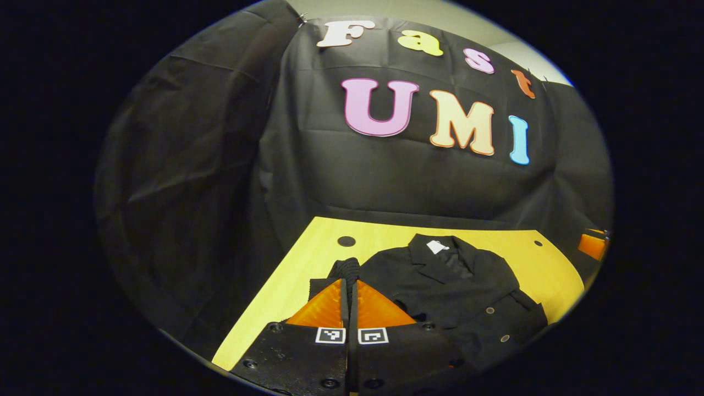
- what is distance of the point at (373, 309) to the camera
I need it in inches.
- 3.6 in
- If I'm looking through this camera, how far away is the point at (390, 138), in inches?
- 25.6 in
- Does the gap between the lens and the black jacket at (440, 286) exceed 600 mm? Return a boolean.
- false
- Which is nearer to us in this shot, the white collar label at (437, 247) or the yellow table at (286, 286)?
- the yellow table
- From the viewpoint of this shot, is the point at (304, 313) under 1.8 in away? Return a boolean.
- false
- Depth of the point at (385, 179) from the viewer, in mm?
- 713 mm
